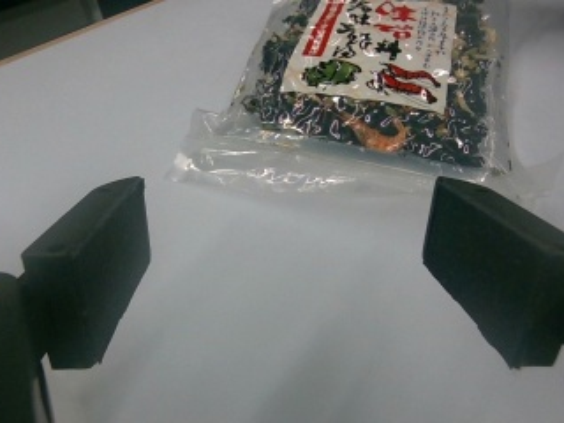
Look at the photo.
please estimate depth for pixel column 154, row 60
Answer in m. 0.336 m
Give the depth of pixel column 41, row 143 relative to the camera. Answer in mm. 251 mm
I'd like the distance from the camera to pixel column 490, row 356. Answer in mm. 140 mm
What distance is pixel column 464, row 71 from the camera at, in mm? 252 mm
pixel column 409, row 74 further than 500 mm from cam nope
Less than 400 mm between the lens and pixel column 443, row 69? yep
